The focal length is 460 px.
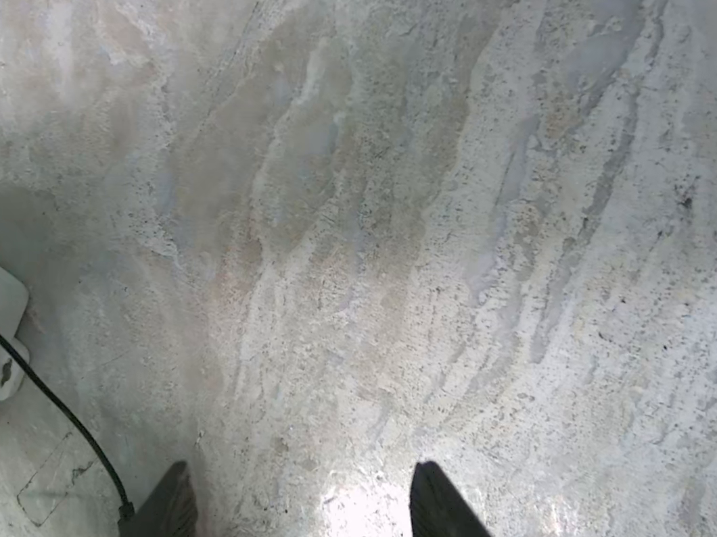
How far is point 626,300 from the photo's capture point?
0.571ft

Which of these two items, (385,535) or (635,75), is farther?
(385,535)

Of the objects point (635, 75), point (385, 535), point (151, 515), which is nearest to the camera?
point (151, 515)

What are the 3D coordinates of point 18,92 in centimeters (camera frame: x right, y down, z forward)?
(-16.8, -8.1, 19.8)

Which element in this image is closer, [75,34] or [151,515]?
[151,515]

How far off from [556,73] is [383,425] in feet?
0.453

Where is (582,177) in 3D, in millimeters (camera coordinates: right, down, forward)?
(78, -31, 173)

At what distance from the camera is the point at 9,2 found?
0.196 meters

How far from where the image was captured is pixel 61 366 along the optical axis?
0.203 meters

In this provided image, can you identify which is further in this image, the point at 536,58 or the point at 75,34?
the point at 75,34

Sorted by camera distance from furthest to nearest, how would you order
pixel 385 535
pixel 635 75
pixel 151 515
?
pixel 385 535, pixel 635 75, pixel 151 515

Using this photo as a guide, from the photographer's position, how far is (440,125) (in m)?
0.177

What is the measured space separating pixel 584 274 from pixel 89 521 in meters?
0.232

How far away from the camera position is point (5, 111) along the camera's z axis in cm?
19.9

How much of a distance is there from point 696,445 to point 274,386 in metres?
0.147

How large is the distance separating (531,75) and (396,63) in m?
0.049

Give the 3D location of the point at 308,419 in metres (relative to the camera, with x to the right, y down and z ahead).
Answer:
(-0.021, 0.057, 0.190)

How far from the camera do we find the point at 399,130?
179mm

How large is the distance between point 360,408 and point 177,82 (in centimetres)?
15.2

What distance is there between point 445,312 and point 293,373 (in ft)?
0.213

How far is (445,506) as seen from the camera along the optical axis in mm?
85

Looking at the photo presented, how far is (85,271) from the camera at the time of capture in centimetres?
19.9

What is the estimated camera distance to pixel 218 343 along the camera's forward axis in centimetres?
19.3
